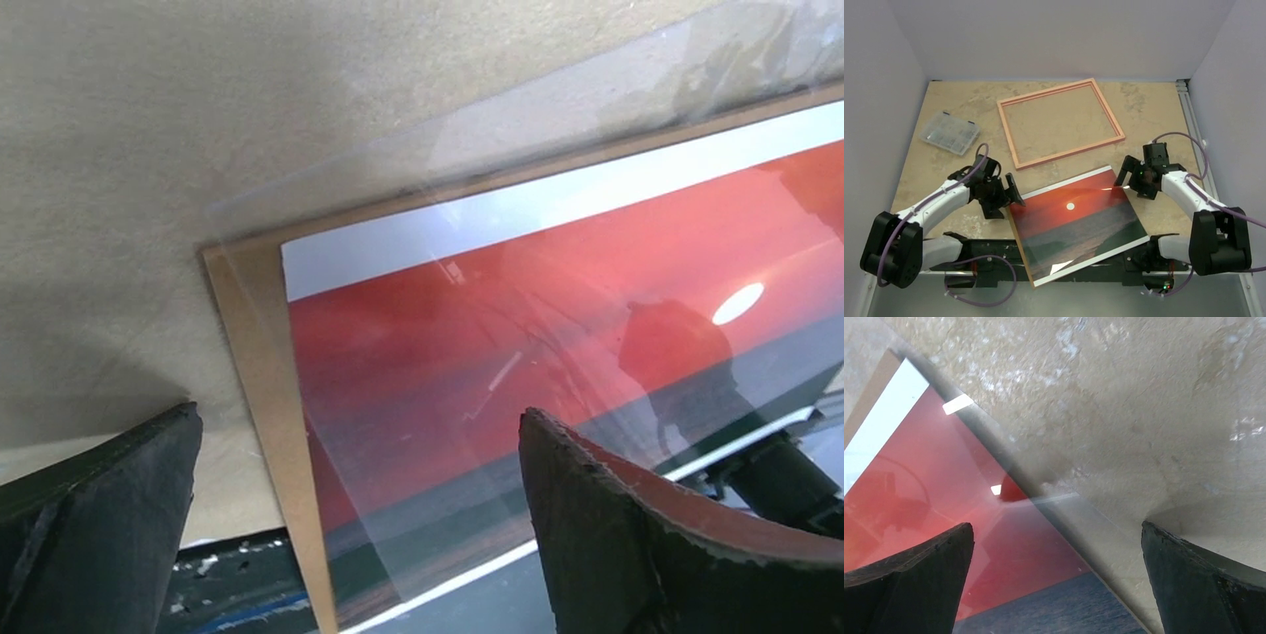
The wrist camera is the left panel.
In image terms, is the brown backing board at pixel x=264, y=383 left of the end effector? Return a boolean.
True
